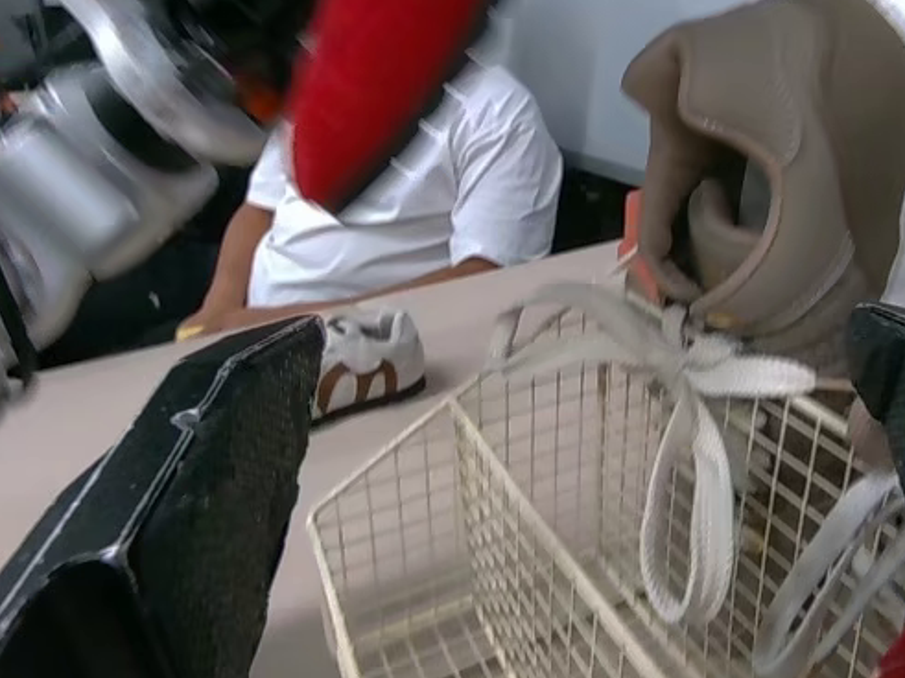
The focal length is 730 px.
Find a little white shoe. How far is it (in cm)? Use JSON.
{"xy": [371, 358], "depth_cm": 52.1}
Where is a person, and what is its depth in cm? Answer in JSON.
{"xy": [491, 188], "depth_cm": 93.4}
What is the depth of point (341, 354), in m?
0.512
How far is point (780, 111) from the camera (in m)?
0.198
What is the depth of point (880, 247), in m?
0.214
